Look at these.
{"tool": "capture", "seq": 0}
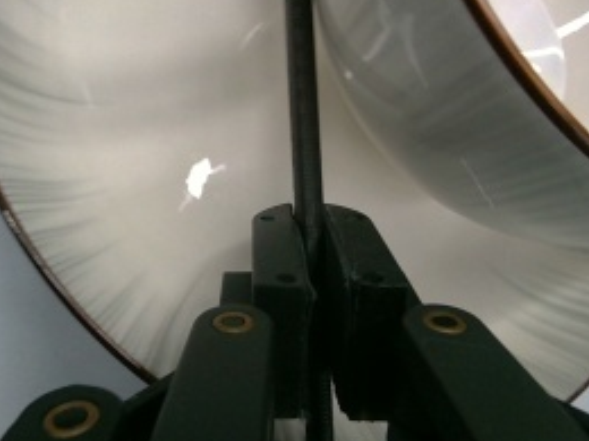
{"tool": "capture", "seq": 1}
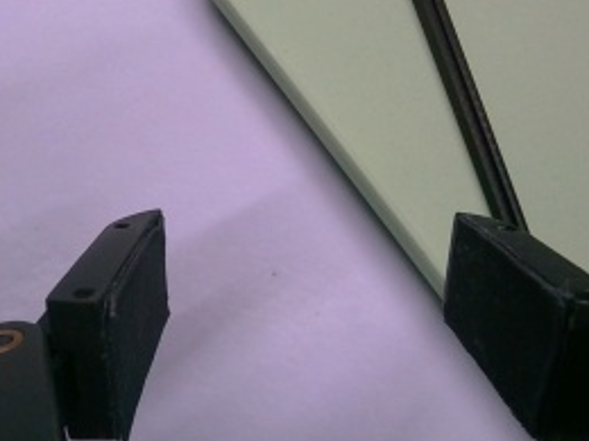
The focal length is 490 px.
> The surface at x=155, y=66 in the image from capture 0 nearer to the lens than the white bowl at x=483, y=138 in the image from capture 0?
nope
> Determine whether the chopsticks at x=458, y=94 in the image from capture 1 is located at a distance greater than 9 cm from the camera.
yep
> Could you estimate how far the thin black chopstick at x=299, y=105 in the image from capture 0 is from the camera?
From the lens, the thin black chopstick at x=299, y=105 in the image from capture 0 is about 9.8 cm away.
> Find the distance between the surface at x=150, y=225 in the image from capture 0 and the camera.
The distance from the camera to the surface at x=150, y=225 in the image from capture 0 comes out to 10.8 cm.
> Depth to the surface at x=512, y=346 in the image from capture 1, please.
From the lens, the surface at x=512, y=346 in the image from capture 1 is about 8.3 cm away.
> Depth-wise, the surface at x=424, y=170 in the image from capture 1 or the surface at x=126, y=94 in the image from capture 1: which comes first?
Looking at the surface at x=424, y=170 in the image from capture 1 and the surface at x=126, y=94 in the image from capture 1, what sits nearer the lens is the surface at x=126, y=94 in the image from capture 1.
